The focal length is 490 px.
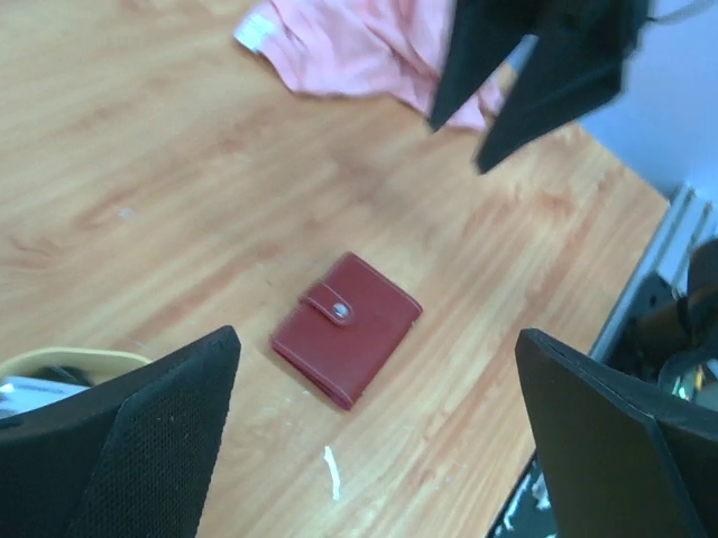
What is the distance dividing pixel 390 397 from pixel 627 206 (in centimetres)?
41.0

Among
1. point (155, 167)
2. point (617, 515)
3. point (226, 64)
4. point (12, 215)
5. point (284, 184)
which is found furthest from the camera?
point (226, 64)

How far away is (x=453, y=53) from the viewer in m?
0.243

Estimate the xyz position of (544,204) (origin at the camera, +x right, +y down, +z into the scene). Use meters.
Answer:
(0.206, -0.071, 0.528)

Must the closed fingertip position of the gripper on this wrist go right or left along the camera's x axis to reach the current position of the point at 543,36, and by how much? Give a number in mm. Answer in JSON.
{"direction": "right", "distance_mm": 75}

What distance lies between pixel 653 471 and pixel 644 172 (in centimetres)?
71.2

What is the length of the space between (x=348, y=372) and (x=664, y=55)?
0.546m

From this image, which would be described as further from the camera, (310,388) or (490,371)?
(490,371)

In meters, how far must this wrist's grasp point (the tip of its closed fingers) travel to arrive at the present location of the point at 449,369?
0.257

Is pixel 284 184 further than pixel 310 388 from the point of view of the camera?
Yes

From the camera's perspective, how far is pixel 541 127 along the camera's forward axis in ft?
0.788

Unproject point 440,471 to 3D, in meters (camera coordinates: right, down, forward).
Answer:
(0.059, 0.146, 0.345)

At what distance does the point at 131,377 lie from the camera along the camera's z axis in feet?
0.327

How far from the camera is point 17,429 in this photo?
0.070m

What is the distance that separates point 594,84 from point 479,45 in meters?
0.060

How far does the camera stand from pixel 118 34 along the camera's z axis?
17.93 inches

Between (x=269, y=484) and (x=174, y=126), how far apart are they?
303 millimetres

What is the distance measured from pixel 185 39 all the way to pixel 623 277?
0.512 m

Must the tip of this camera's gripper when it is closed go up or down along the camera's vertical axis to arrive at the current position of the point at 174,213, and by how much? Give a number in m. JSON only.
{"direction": "up", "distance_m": 0.063}

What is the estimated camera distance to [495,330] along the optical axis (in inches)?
16.63

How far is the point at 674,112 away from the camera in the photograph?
59.4 cm

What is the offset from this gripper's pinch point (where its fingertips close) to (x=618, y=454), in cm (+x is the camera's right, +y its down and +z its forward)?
(4.0, 1.2, -6.7)

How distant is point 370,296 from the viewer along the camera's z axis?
1.242 feet

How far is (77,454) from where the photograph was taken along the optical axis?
0.233ft

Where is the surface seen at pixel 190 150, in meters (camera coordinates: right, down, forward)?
(-0.143, -0.100, 0.416)

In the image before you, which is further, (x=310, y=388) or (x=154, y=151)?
(x=154, y=151)

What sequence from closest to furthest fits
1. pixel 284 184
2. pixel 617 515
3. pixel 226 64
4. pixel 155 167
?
pixel 617 515 → pixel 155 167 → pixel 284 184 → pixel 226 64
